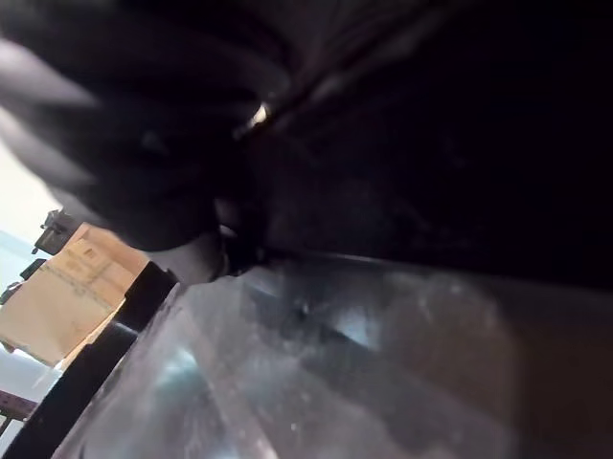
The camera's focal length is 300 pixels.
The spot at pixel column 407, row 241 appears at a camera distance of 8.3cm.
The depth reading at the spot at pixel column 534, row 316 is 6.1cm.
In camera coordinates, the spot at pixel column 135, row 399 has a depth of 16.1cm.
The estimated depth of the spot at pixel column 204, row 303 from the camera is 15.9cm.
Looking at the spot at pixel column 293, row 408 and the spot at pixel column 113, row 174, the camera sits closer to the spot at pixel column 113, row 174.
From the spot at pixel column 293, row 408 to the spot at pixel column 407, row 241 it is 5.6cm.
